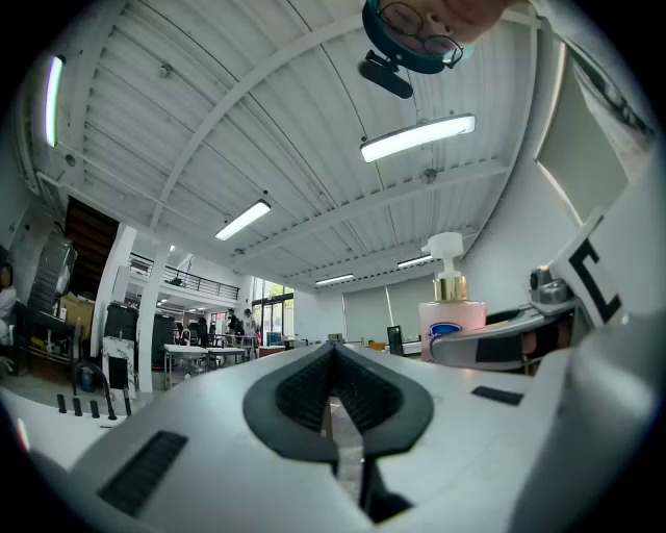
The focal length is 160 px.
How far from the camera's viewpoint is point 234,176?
5.594 feet

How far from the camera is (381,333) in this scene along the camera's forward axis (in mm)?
5057

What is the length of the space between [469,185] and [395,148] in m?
1.80

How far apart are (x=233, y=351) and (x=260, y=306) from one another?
3686 mm

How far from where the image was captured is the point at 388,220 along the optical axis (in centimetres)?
279.6

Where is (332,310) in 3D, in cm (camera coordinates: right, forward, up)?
(5.3, 578.4, -170.7)

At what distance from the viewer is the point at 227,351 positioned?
2673 mm

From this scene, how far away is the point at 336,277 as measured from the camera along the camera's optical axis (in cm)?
461.8

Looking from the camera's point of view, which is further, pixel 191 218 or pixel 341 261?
pixel 341 261

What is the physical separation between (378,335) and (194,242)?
5.94 meters

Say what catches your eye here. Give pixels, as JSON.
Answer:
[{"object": "bottle", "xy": [453, 312]}]

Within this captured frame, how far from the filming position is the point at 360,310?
17.995ft

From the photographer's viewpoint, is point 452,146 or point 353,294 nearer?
point 452,146

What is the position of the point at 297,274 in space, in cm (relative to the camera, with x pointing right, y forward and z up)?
(-110.2, 503.2, -28.8)

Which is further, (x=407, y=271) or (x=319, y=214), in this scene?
(x=407, y=271)

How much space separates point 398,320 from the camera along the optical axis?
16.306 ft

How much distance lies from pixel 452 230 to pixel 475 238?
97.2 cm

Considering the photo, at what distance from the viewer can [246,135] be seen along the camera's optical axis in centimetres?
126.9
